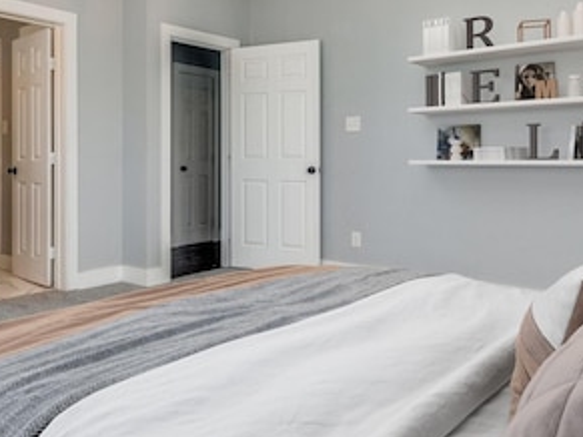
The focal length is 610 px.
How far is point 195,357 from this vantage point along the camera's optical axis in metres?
1.20

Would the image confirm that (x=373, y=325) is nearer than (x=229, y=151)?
Yes

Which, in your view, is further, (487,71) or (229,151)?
(229,151)

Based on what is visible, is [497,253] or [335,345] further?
[497,253]

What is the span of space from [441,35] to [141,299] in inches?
141

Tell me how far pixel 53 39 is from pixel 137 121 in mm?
911

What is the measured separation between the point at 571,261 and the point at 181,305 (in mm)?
3462

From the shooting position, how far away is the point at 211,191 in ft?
21.8

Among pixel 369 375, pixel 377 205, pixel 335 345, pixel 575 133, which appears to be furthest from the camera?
pixel 377 205

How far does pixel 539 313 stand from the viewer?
1069 mm

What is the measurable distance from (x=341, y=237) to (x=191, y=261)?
1564 mm

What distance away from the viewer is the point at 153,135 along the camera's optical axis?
475cm

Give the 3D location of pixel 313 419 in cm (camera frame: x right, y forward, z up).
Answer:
(3, 98, -31)

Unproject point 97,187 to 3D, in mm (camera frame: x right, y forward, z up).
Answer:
(-1556, 4647, 248)

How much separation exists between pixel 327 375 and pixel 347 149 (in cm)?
411

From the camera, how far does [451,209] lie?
4763mm

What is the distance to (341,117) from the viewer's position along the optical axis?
5.17 meters

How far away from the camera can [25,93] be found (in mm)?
4666

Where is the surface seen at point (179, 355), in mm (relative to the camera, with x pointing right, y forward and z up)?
(-230, 1216, -275)

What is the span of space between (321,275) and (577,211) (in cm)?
283

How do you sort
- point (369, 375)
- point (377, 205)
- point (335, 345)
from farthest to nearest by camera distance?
1. point (377, 205)
2. point (335, 345)
3. point (369, 375)

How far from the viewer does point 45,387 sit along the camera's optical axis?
40.5 inches

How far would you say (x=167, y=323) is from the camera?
1.42 metres
